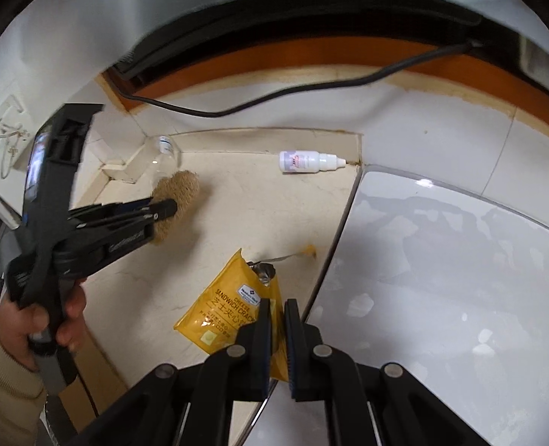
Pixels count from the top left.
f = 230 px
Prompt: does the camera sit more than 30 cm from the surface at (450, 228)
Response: no

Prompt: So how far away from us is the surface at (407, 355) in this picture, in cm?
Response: That's 13.2 cm.

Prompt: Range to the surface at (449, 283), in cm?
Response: About 15.0 cm.

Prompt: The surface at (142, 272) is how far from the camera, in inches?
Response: 10.0 in from the camera.

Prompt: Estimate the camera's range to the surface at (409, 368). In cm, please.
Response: 12.6 cm, roughly.

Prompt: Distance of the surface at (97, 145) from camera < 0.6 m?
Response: yes

